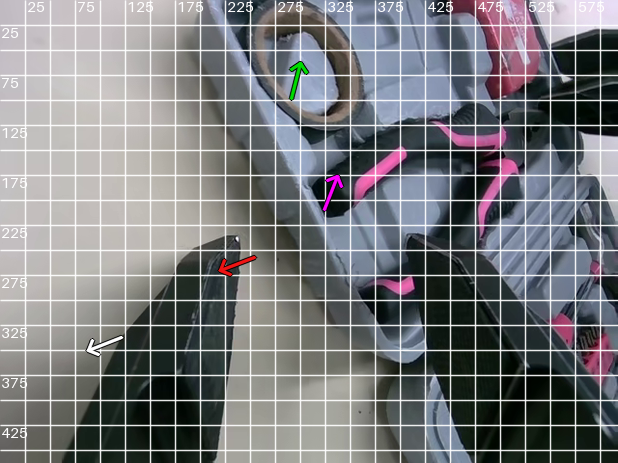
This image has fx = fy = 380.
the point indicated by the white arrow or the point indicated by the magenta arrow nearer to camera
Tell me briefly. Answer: the point indicated by the white arrow
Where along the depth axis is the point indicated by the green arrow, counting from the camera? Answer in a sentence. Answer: It's 11.2 cm away.
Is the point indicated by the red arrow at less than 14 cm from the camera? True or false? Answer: True.
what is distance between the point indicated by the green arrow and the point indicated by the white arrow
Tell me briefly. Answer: approx 9.4 cm
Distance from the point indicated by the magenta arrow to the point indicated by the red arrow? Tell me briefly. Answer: About 4.3 cm, straight-line.
